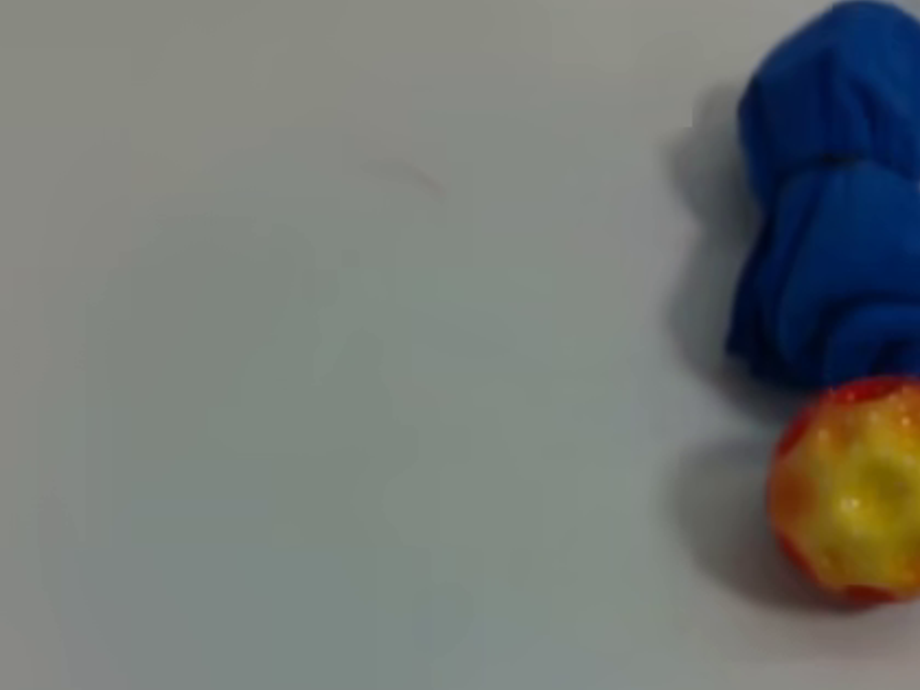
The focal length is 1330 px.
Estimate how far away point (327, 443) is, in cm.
46.5
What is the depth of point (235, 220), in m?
0.527
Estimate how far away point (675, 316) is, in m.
0.498
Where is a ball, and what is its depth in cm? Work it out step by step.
Pixel: (888, 489)
Edge pixels: (888, 380), (888, 601)
Span in pixels = 601 - 380 = 221 px
Physical span ~ 6.6 cm
Distance = focal length * physical span / span in pixels = 1330 * 6.6 / 221 = 39.7 cm
